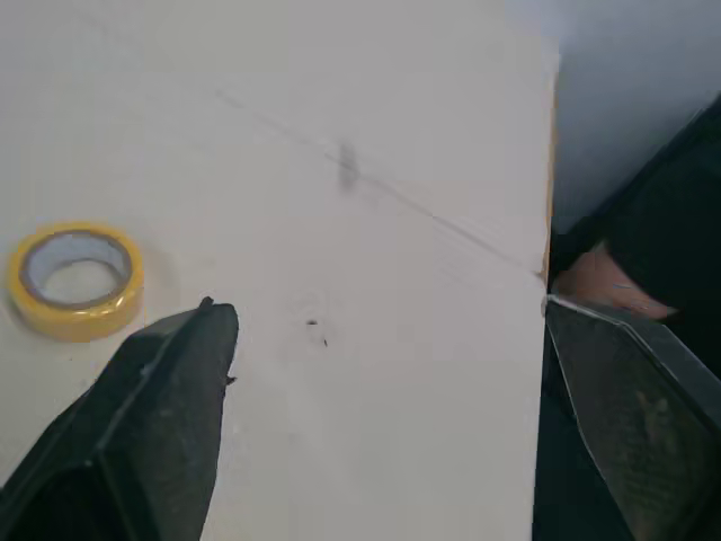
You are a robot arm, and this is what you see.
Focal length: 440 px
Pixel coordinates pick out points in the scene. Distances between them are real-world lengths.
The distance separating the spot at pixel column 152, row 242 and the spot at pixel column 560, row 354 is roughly 19 centimeters.
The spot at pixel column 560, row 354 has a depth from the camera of 9 centimeters.
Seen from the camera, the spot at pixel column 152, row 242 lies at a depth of 22 centimeters.
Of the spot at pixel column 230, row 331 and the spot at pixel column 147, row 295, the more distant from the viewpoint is the spot at pixel column 147, row 295.
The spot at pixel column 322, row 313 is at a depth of 23 centimeters.
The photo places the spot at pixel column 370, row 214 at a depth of 29 centimeters.
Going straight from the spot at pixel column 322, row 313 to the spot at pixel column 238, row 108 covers 17 centimeters.
